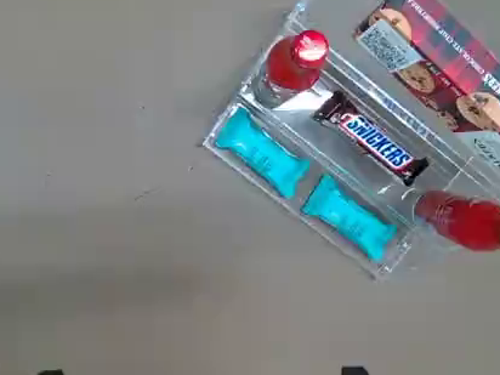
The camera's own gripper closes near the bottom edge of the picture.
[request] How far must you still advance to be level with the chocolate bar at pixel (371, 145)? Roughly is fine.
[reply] 39 cm from the fingertips.
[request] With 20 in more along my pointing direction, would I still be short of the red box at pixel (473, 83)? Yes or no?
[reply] no
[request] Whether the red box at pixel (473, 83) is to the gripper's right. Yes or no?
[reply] yes
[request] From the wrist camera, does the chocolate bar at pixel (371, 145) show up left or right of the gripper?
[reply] That's right.
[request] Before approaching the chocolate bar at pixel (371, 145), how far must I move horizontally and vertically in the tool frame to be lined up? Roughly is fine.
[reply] The gripper should go 16 cm right and 8 cm up.
